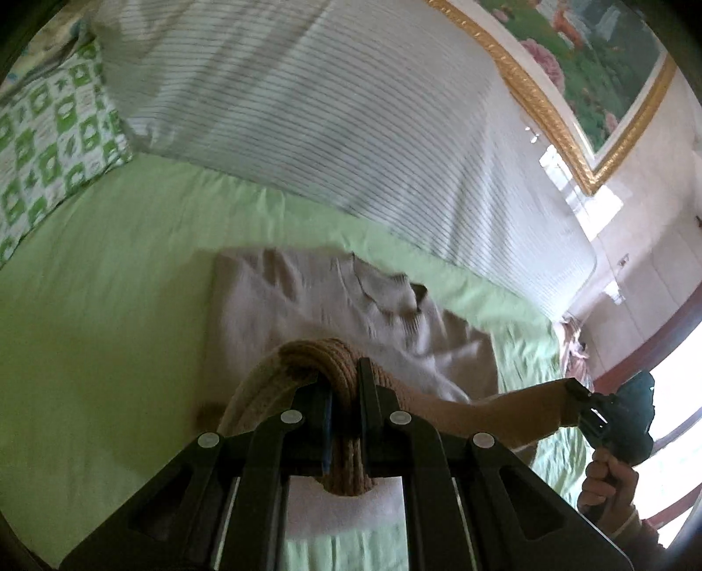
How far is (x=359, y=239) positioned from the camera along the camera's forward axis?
39.5 cm

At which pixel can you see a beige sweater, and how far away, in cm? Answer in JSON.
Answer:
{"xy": [307, 302], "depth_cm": 29.9}

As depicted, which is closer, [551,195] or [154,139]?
[154,139]

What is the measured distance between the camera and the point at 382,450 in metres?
0.067

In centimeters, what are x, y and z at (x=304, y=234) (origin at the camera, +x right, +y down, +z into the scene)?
(-5.9, -7.7, 35.6)

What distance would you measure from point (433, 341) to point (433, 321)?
0.036 meters

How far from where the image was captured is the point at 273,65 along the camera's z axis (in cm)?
22.0

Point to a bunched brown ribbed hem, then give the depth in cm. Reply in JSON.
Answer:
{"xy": [339, 373], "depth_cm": 9.9}

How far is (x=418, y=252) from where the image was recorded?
0.445 m

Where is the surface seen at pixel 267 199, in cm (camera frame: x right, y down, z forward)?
(-10.8, -12.4, 33.8)

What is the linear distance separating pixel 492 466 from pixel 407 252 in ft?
1.314

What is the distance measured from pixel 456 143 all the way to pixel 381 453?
380 millimetres

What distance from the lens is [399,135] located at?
0.306m

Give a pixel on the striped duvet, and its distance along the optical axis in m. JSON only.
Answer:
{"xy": [329, 132], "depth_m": 0.301}

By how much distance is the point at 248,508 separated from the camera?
4.1 centimetres

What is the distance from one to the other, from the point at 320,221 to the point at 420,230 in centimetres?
17.2

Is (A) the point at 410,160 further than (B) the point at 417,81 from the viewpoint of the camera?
Yes

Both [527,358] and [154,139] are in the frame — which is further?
[527,358]

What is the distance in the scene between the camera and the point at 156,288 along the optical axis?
220 millimetres

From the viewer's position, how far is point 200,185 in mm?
291

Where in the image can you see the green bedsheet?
(109, 285)
